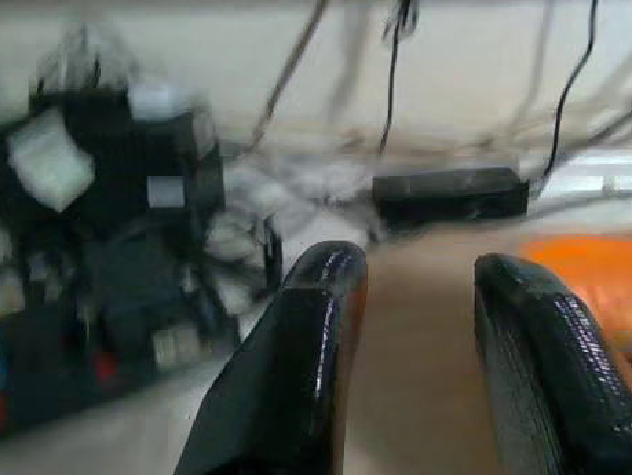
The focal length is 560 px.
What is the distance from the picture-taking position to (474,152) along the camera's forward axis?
0.50 m

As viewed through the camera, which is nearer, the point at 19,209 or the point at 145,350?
the point at 145,350

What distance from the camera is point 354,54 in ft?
1.61

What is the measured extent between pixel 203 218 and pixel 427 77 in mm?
232

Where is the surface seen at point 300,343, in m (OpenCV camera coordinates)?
(-0.002, 0.012, 0.067)

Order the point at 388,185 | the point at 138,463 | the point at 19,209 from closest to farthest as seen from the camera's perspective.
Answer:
the point at 138,463
the point at 19,209
the point at 388,185

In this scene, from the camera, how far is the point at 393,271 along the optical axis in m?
0.40

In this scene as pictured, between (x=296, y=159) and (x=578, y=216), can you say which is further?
(x=296, y=159)

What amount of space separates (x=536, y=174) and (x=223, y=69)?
302 millimetres

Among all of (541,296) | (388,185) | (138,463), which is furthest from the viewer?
(388,185)

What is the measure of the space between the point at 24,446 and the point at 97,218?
18.6cm

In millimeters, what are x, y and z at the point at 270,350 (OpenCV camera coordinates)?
(-5, 13, 66)

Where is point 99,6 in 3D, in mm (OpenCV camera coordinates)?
(-193, -208, 515)

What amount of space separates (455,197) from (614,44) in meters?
0.19

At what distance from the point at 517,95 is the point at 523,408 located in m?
0.47

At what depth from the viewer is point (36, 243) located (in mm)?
435

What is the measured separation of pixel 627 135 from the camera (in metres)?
0.49

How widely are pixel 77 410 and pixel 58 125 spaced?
0.22 m

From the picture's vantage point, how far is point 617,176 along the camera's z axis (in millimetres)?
496

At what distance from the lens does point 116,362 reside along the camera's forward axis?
12.37 inches

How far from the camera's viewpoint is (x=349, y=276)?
86mm

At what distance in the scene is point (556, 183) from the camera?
1.641 feet
